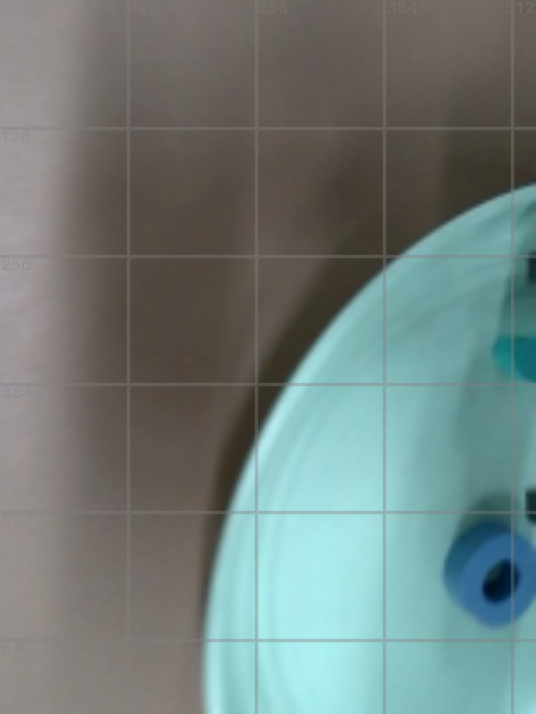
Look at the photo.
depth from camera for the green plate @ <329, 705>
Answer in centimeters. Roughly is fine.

16cm

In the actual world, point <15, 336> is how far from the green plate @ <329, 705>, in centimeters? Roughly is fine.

11cm

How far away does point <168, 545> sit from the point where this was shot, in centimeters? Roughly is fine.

16cm

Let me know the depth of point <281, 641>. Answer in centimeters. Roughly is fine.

15cm

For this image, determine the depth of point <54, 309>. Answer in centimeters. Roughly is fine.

14cm

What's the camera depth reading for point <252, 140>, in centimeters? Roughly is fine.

15cm

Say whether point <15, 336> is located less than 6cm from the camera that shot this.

No

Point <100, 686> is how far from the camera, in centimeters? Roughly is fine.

16cm

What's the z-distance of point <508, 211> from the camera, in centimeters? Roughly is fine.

14cm

